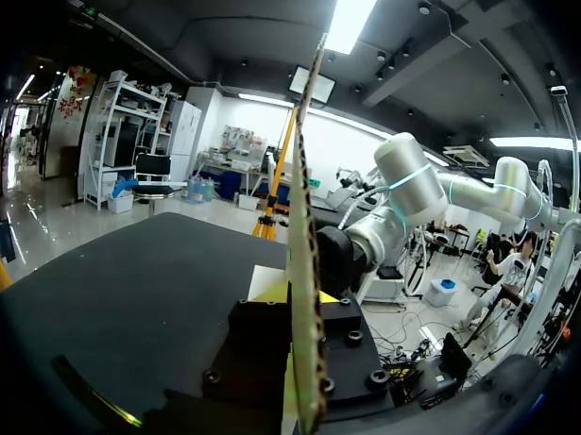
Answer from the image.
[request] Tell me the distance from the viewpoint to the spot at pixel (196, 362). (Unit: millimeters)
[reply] 192 millimeters
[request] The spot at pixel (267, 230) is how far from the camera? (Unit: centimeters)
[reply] 132.5 centimeters
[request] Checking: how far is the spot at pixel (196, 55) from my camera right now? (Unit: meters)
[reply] 2.847 meters
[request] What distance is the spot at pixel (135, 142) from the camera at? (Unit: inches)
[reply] 87.8 inches
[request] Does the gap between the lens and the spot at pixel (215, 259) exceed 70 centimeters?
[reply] no
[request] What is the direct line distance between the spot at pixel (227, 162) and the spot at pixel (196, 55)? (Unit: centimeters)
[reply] 269.3 centimeters
